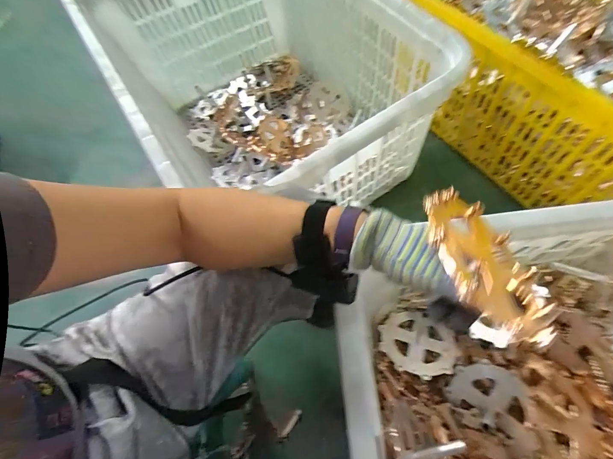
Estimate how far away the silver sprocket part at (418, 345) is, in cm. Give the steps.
Edge pixels: (378, 345), (457, 345)
Real size: about 14.0 cm
Size in pixels = 457 - 378 = 79 px
Focal length: about 310 px
Distance = focal length * real size / size in pixels = 310 * 14.0 / 79 = 54.9 cm
